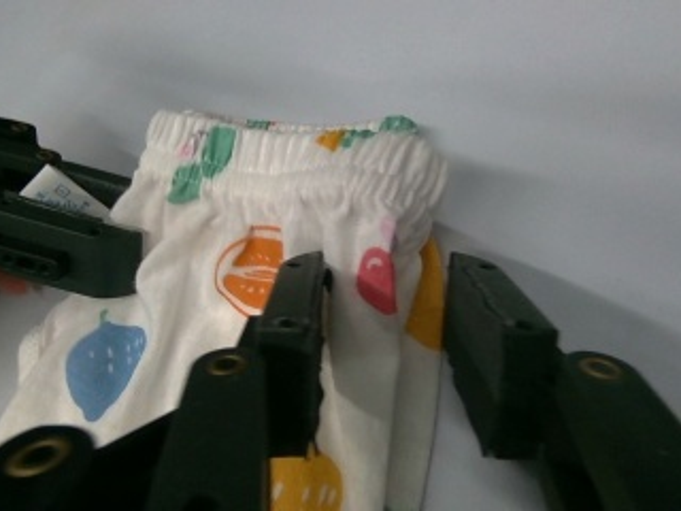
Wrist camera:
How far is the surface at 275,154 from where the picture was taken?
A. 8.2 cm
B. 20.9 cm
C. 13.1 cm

C. 13.1 cm

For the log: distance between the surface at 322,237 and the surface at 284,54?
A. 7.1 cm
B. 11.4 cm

B. 11.4 cm

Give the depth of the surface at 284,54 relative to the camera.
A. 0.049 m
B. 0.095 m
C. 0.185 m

C. 0.185 m

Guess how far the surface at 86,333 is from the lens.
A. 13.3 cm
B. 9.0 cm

A. 13.3 cm

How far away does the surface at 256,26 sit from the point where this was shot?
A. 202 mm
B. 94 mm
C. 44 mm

A. 202 mm

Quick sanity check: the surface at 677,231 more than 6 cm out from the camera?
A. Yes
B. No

A. Yes

